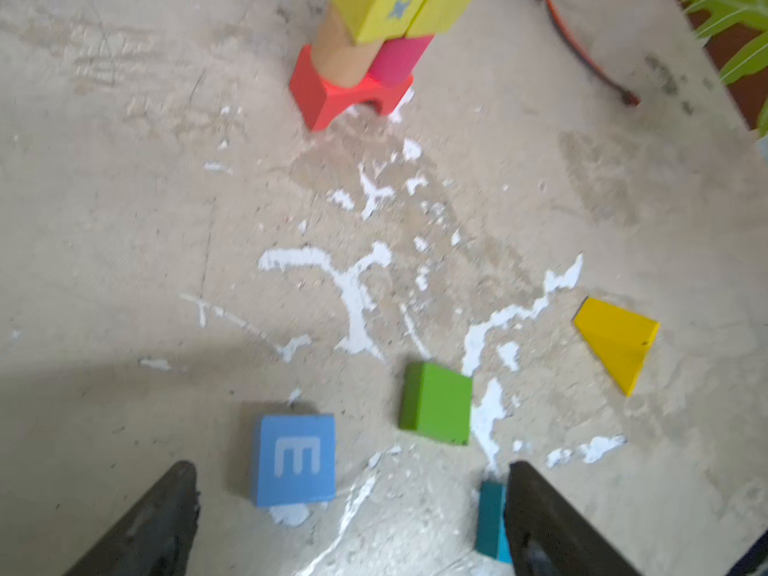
Which direction in the image, down or up, should the blue cube at column 293, row 446 be moved toward the tan cylinder?
(A) down
(B) up
=> B
The green cube at column 438, row 390 remains still. In the picture, must the tan cylinder travel down or up to get to it?
(A) down
(B) up
=> A
Is the blue cube at column 293, row 446 narrow enough to fit between fingers with a 0.62 inches opening?
(A) No
(B) Yes
=> A
In terms of width, is the green cube at column 438, row 390 larger than 0.5 inches?
(A) Yes
(B) No
=> A
